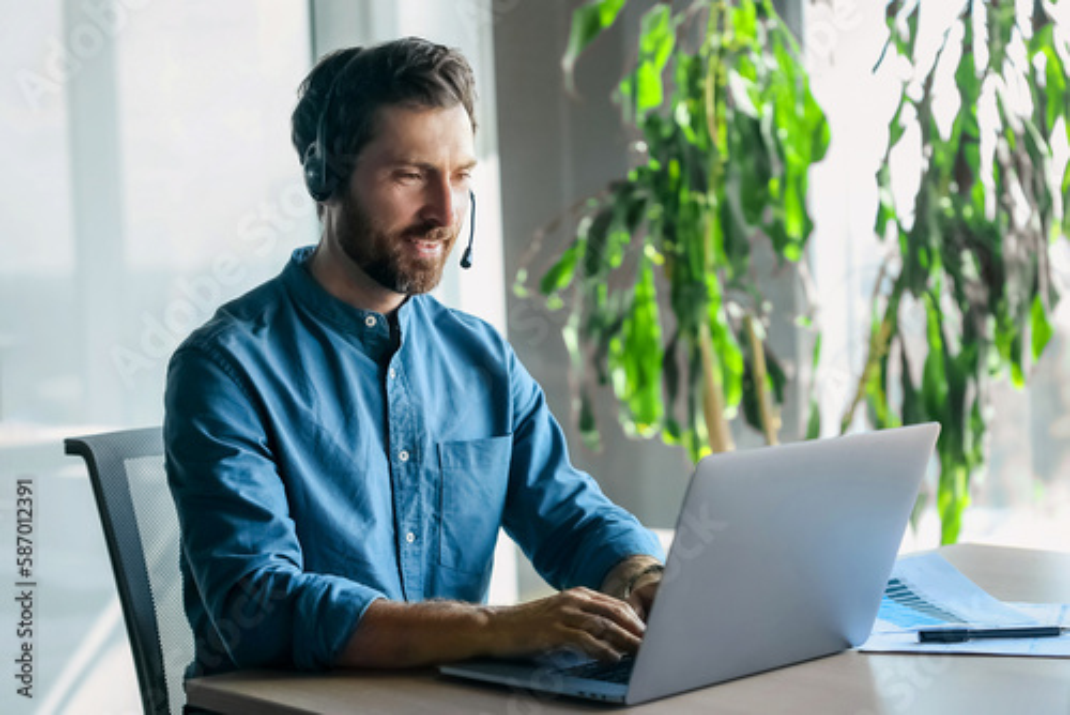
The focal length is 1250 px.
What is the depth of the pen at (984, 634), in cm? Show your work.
Edge pixels: (916, 632), (1069, 630)
Actual size across the view ≈ 15.8 cm
Size in the image = √((1069 − 916)² + (632 − 630)²) = 153 px
Distance = focal length × actual size ÷ size in the image = 1250 × 15.8 ÷ 153 = 129.1 cm
